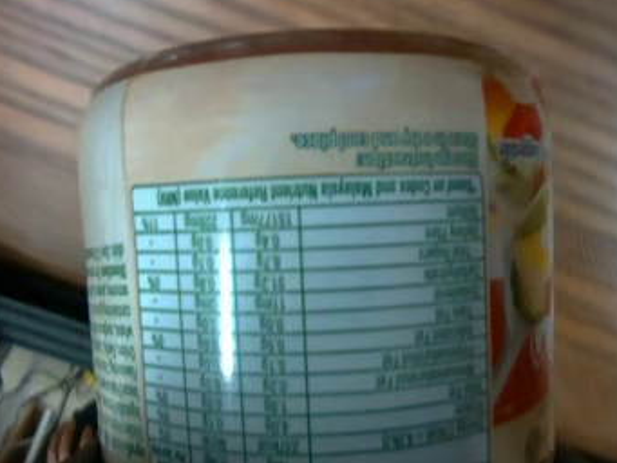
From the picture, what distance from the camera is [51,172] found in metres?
0.225

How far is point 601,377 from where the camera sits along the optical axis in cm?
24.4

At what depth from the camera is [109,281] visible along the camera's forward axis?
0.207 ft

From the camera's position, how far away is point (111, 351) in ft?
0.212

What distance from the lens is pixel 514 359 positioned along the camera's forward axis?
63mm

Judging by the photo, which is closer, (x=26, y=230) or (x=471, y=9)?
(x=471, y=9)

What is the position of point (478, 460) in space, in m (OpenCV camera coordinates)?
(0.018, 0.025, 0.061)

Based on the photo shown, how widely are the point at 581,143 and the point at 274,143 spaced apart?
0.427 ft

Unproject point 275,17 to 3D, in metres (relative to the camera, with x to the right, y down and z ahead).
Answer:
(-0.008, -0.055, 0.152)

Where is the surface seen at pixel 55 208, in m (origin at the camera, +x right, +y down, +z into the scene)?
(-0.103, -0.009, 0.244)

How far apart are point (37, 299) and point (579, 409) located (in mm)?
263

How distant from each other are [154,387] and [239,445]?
0.011 m

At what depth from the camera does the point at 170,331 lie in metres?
0.059

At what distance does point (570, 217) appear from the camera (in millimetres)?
180

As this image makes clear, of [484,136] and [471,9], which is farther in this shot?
[471,9]

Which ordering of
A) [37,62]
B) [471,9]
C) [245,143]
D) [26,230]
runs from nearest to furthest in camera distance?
[245,143] < [471,9] < [37,62] < [26,230]

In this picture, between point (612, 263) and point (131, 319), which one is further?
point (612, 263)

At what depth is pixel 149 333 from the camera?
6.0 cm

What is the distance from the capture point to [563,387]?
0.259 meters

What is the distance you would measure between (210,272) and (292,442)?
0.018m

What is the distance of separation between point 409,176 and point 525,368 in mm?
26

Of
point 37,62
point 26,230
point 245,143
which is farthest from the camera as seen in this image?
point 26,230

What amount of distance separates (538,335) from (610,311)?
0.553 feet
